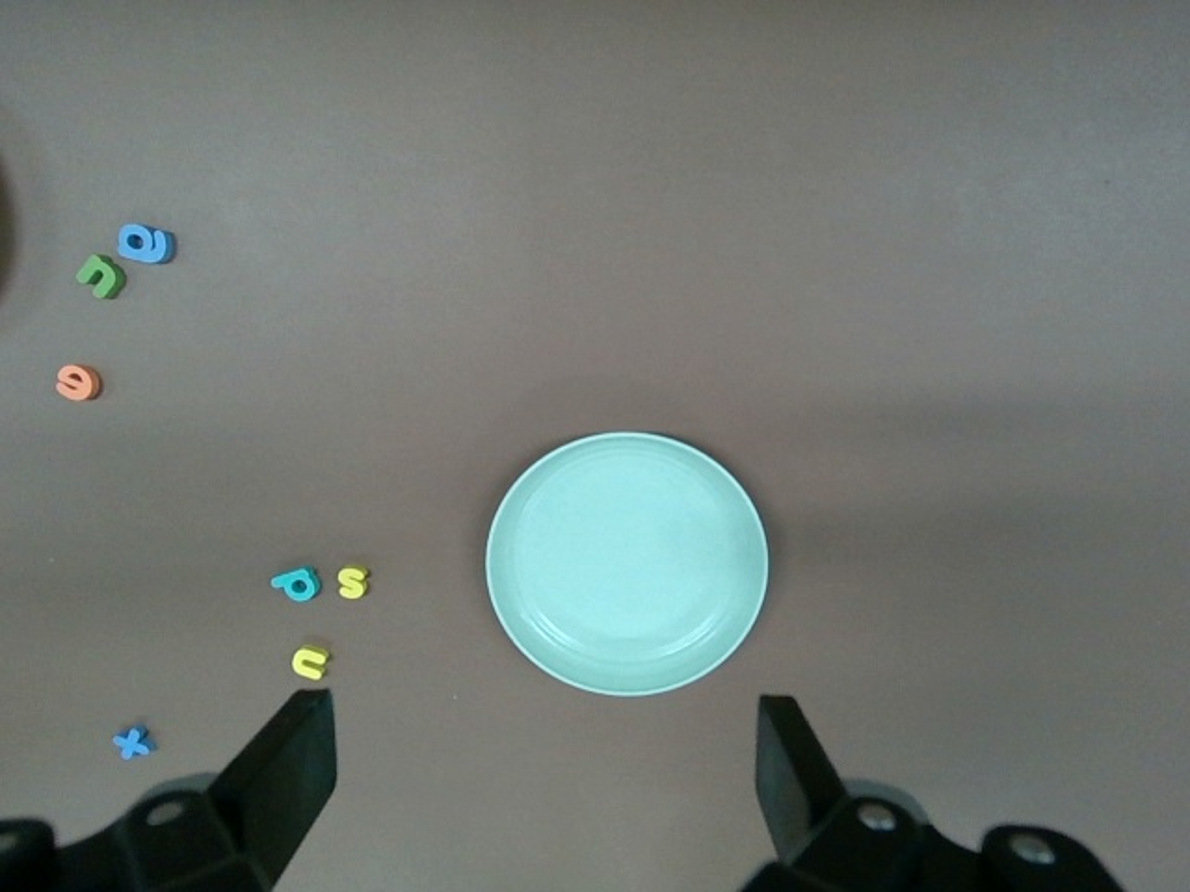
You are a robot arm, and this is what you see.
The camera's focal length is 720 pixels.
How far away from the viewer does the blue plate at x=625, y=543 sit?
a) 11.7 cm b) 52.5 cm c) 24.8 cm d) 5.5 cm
b)

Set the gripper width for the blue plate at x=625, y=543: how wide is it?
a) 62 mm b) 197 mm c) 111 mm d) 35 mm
b)

